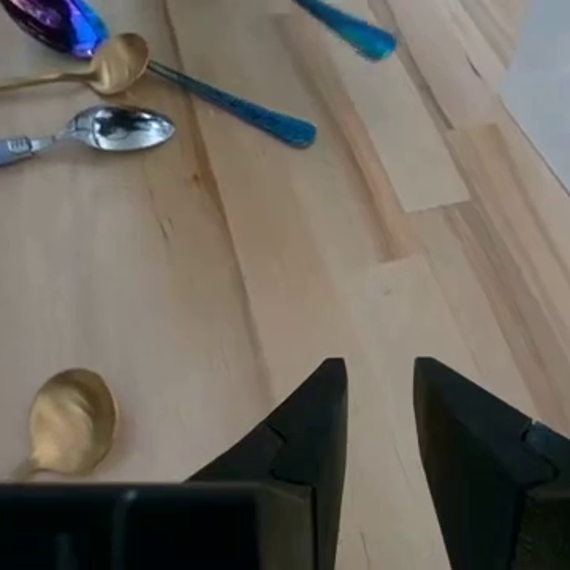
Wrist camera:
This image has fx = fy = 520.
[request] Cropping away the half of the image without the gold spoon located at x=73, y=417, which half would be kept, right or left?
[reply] left
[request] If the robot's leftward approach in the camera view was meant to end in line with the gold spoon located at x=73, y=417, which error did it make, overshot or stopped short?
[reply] stopped short
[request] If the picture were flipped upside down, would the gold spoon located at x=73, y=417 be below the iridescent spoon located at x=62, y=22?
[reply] no
